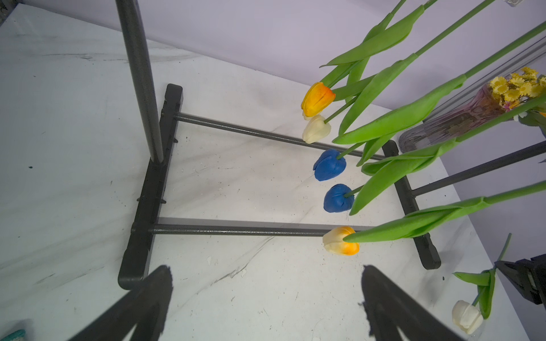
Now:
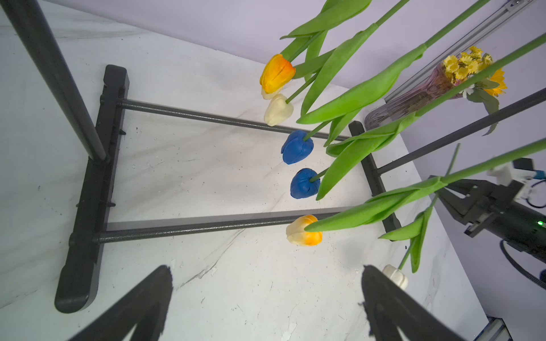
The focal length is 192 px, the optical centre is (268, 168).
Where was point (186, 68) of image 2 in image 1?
[229, 86]
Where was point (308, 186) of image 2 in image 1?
[342, 201]
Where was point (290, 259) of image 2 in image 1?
[316, 273]
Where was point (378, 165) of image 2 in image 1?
[413, 187]
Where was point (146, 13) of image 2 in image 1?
[200, 40]
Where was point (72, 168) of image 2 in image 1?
[136, 168]
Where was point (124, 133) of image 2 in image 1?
[176, 141]
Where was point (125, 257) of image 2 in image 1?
[170, 249]
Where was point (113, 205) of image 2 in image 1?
[165, 202]
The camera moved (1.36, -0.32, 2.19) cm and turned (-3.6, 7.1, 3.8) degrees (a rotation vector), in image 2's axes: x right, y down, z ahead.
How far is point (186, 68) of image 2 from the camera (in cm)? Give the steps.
Match in image 1: (229, 86)
Lens distortion: small, but non-square pixels can throw off triangulation
Estimated depth ≈ 39.2 cm
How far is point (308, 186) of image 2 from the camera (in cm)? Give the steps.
Match in image 1: (342, 201)
Lens distortion: small
Corrected for the turn = (342, 201) rotated by (3.6, -7.1, -3.8) degrees = (317, 184)
Parallax in x = 317 − 308 = 9 px, too small to triangulate
Estimated depth ≈ 23.7 cm
